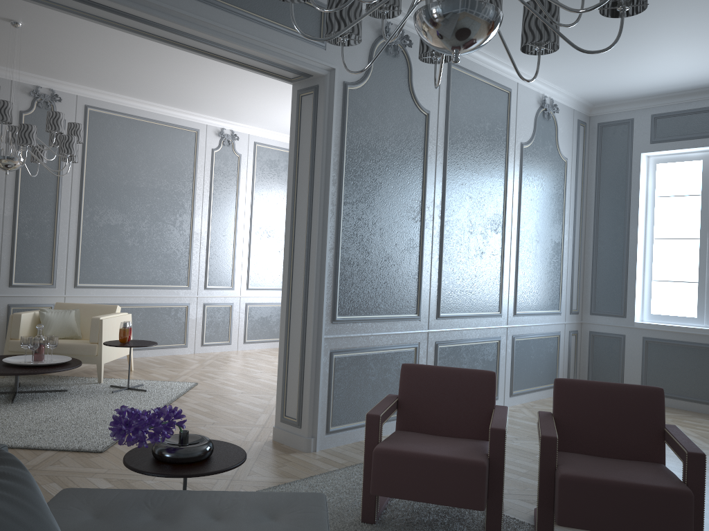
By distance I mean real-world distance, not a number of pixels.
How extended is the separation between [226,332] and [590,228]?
4255 millimetres

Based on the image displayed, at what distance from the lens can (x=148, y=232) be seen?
6654 mm

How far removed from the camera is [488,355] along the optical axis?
15.8 ft

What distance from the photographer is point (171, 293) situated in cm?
686

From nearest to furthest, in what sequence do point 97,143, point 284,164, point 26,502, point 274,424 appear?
1. point 26,502
2. point 274,424
3. point 97,143
4. point 284,164

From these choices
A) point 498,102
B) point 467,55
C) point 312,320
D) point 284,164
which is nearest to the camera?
point 312,320

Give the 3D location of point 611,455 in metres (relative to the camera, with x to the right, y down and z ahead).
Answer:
(1.09, 0.85, 2.60)

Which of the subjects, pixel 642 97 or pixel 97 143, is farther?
pixel 97 143

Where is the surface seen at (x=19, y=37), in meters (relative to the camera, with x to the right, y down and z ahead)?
(-2.62, -1.70, 4.79)

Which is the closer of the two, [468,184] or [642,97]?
[468,184]

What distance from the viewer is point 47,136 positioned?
5.91 meters

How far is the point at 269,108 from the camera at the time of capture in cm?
660

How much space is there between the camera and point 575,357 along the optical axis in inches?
230

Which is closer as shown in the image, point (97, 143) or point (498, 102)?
point (498, 102)

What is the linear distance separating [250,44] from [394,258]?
1595 millimetres

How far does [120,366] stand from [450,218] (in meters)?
3.63

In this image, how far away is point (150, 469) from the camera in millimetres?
1965

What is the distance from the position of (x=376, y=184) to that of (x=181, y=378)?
286 centimetres

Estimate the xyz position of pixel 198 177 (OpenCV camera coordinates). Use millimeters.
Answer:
(-1798, -893, 7069)

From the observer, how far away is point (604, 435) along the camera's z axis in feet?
8.59

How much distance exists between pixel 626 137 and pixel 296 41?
3672 mm

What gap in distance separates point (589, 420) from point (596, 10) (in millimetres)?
2565

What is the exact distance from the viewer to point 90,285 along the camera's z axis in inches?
245
